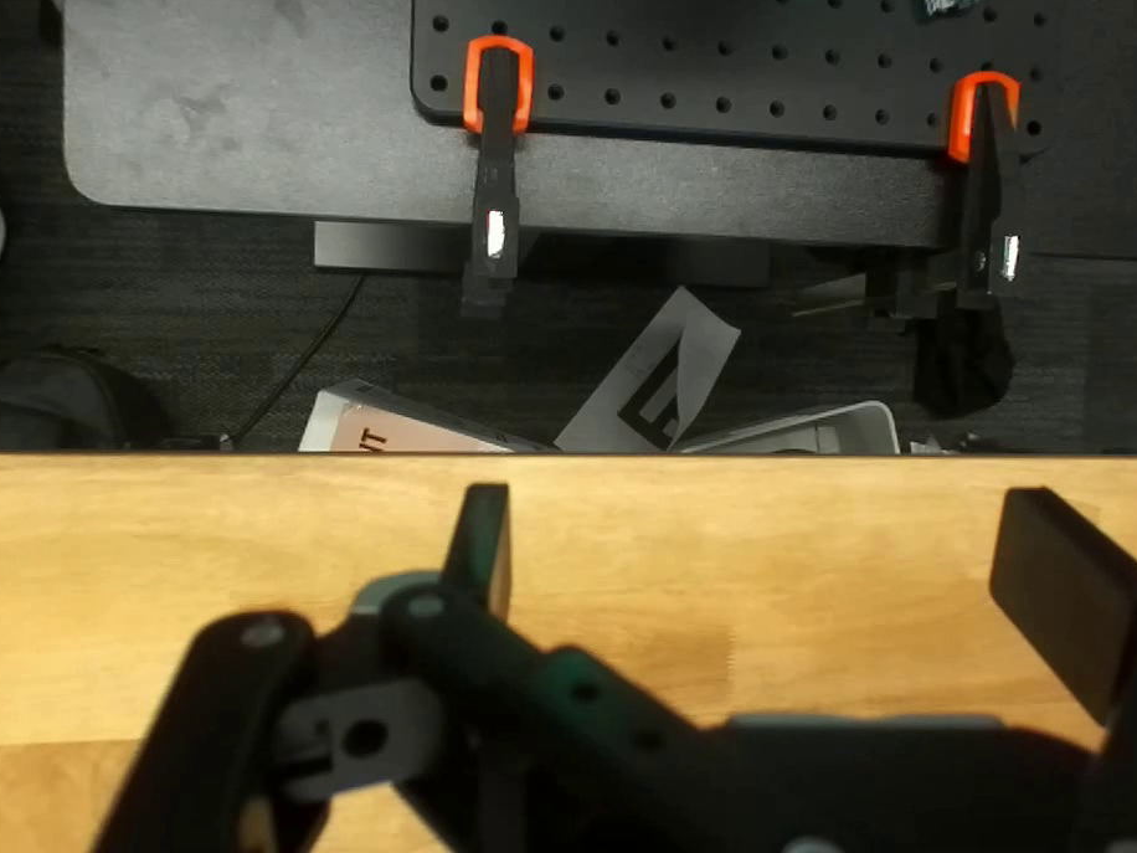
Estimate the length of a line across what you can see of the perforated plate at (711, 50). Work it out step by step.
Real span ≈ 35.6 cm
Opposite edges: (412, 55), (1053, 55)
Apparent span = 1053 − 412 = 641 px
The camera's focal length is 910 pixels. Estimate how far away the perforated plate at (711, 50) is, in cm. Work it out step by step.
Distance from the camera = focal length × real span ÷ apparent span = 910 × 35.6 ÷ 641 = 50.5 cm
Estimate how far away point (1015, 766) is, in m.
0.089
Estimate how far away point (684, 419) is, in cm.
128.9
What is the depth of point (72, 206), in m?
1.186
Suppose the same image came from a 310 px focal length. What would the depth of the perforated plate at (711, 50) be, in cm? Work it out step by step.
Distance from the camera = focal length × real span ÷ apparent span = 310 × 35.6 ÷ 641 = 17.2 cm
